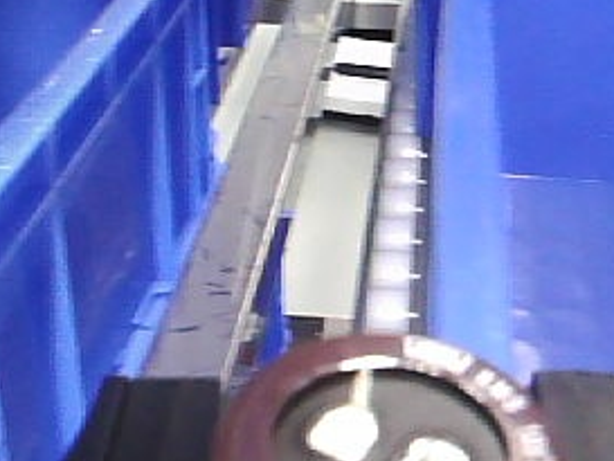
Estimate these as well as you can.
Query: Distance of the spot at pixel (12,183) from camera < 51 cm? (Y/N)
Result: Y.
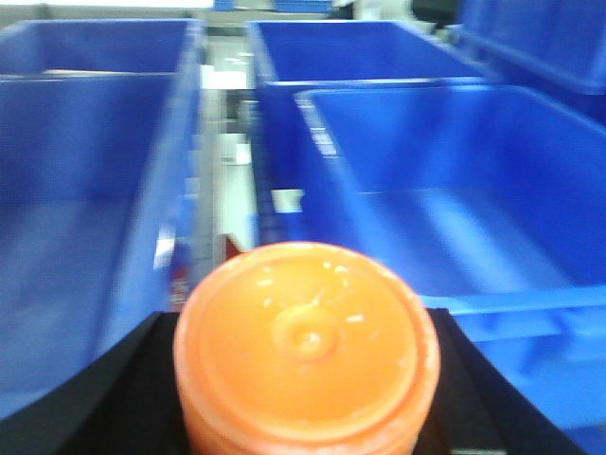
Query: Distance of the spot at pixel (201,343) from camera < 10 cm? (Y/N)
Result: Y.
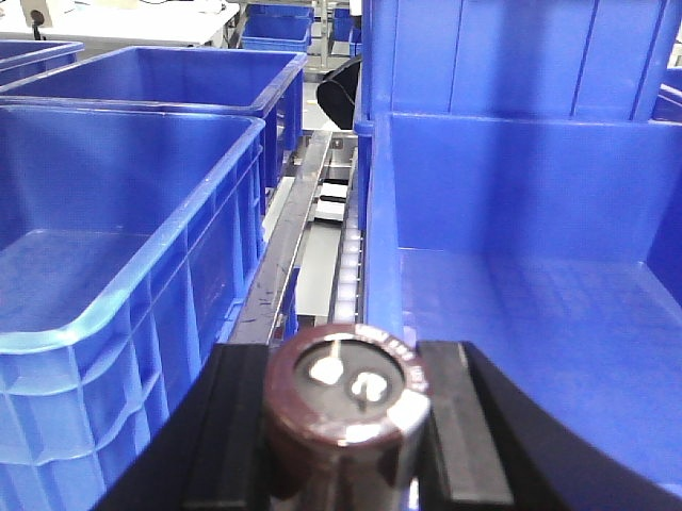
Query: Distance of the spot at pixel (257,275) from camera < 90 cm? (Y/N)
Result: Y.
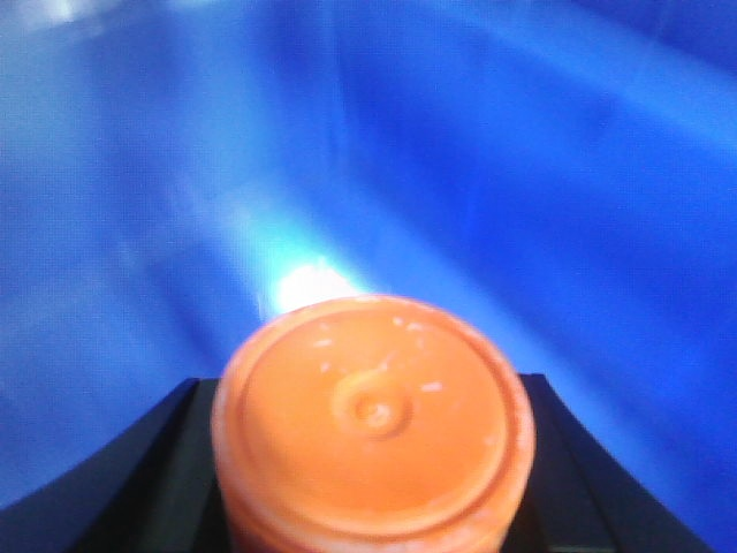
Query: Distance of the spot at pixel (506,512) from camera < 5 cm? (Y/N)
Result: N.
